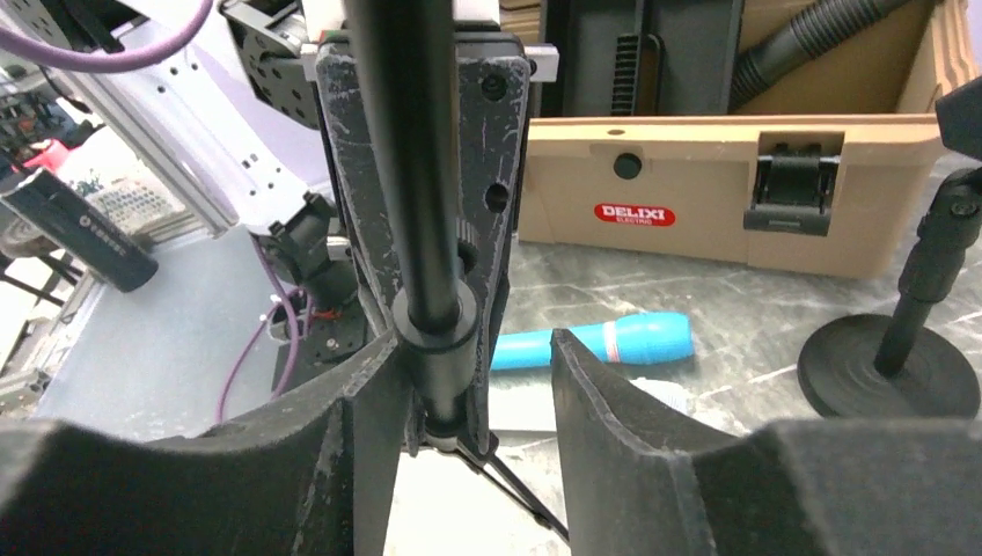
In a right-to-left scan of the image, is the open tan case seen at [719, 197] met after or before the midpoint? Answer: Before.
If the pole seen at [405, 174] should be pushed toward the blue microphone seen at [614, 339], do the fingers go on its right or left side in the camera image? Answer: Left.
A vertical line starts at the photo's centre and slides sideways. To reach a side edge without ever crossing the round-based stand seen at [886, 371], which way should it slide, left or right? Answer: Left.
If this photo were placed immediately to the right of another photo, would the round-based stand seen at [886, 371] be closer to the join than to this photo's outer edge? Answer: No.
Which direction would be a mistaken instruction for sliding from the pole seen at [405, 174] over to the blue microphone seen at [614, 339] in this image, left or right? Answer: Left.
